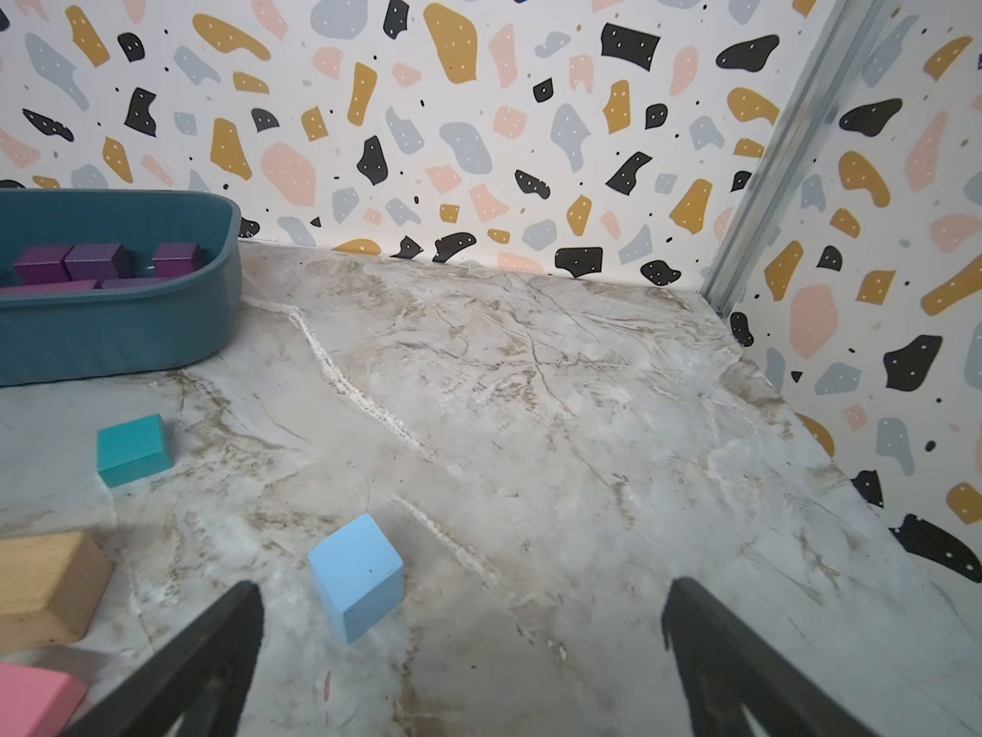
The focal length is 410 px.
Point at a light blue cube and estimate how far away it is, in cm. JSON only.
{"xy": [357, 578], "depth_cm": 16.4}
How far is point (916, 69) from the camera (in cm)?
31.3
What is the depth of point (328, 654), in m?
0.170
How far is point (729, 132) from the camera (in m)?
0.410
